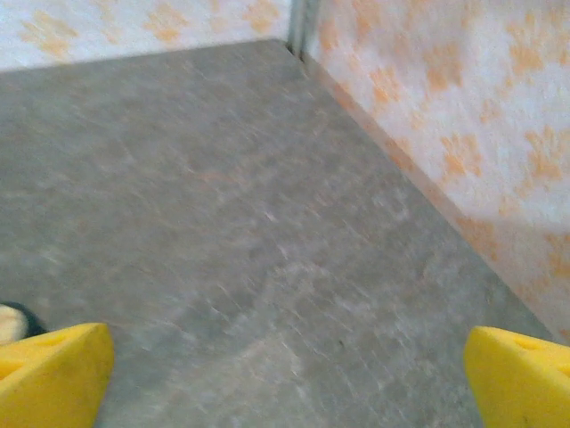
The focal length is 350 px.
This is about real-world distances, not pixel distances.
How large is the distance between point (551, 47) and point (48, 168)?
1.499ft

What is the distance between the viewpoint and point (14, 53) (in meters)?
0.426

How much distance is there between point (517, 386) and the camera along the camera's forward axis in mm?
74

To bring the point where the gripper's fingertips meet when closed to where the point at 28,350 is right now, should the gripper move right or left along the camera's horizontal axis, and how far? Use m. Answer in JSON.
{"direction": "left", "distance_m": 0.056}

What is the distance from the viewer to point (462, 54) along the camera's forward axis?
339mm

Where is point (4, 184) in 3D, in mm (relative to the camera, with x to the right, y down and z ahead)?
(-266, -25, 324)

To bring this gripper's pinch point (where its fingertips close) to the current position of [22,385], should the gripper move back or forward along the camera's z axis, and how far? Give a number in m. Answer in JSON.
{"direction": "back", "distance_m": 0.029}

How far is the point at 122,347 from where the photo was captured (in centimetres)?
24.6

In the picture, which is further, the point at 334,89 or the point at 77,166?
the point at 334,89

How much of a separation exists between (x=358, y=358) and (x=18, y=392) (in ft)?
0.772

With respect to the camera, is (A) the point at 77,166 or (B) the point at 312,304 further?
(A) the point at 77,166

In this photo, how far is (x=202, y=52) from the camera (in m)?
0.514

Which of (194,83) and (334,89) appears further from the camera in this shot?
(334,89)

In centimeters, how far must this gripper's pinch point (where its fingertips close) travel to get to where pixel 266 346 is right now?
17.8

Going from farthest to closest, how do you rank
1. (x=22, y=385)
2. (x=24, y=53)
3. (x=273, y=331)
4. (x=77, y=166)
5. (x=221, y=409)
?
(x=24, y=53) > (x=77, y=166) > (x=273, y=331) > (x=221, y=409) > (x=22, y=385)

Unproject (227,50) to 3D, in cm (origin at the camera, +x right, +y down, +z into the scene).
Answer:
(-9.3, -24.4, 52.6)

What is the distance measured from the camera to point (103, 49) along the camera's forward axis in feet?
1.533

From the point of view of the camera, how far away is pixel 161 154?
371mm

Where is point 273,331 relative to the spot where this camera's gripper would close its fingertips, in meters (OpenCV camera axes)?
(-0.012, 0.057, 0.173)

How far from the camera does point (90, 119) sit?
393mm

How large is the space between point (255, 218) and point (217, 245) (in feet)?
0.148

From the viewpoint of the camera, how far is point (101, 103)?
41.2 centimetres

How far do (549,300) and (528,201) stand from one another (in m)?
0.096

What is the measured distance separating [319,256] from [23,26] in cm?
44.2

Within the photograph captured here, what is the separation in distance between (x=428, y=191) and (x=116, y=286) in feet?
1.118

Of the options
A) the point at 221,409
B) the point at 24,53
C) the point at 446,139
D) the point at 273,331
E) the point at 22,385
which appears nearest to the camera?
the point at 22,385

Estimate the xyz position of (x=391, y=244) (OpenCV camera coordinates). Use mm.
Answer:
(98, 32, 331)
